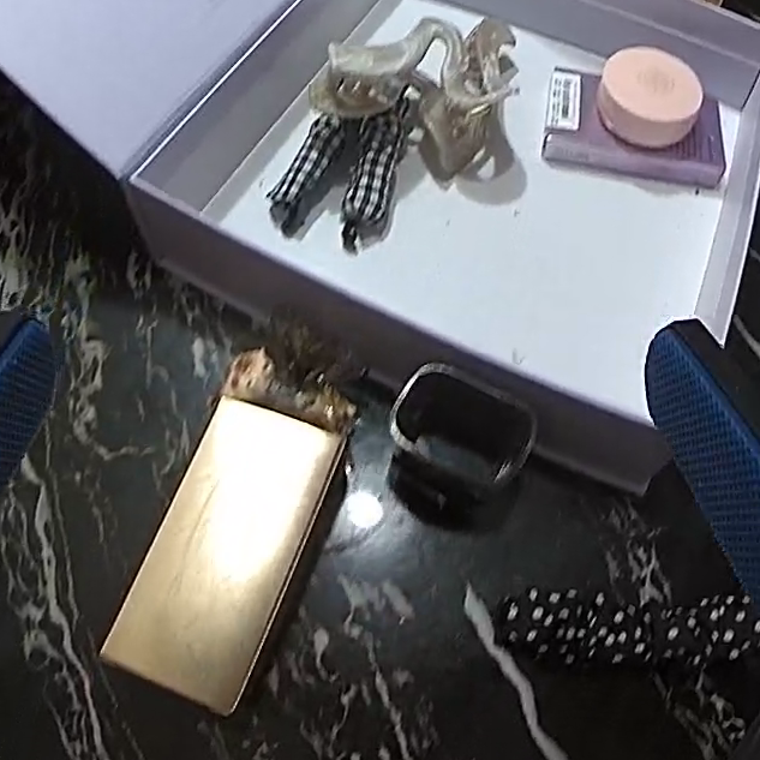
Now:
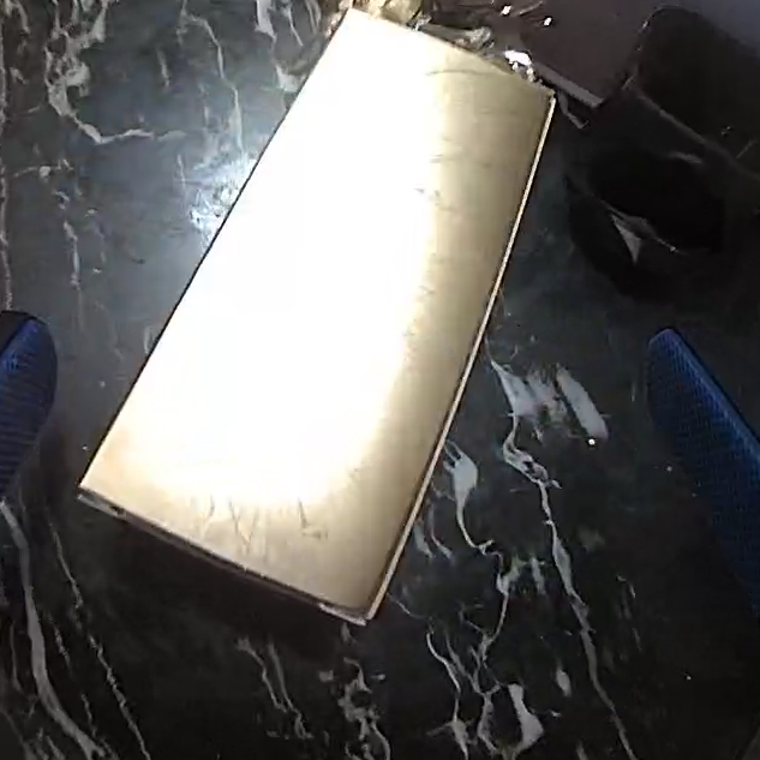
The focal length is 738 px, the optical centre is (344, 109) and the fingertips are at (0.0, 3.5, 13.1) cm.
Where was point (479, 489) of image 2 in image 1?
[330, 646]
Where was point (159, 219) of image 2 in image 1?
[144, 502]
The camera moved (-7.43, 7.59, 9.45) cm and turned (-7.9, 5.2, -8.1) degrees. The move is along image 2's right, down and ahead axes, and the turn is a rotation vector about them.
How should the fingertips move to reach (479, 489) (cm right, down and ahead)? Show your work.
Match in image 1: (330, 646)
Lens distortion: too large to triangulate
Estimated depth ≈ 12.9 cm
Right of the camera ≈ 2.6 cm
Down from the camera ≈ 7.4 cm
Offset = (right, down, depth) - fingertips = (2.6, 7.4, 12.9) - (0.0, 3.5, 13.1) = (2.6, 3.9, -0.2) cm
If I closed now, would that point be between the fingertips? no
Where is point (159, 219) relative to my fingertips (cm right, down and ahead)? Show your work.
Match in image 1: (144, 502)
Lens distortion: too large to triangulate
Estimated depth ≈ 15.3 cm
Right of the camera ≈ -4.0 cm
Down from the camera ≈ 2.4 cm
Offset = (right, down, depth) - fingertips = (-4.0, 2.4, 15.3) - (0.0, 3.5, 13.1) = (-4.0, -1.1, 2.2) cm
If I closed now, would that point be between the fingertips? no
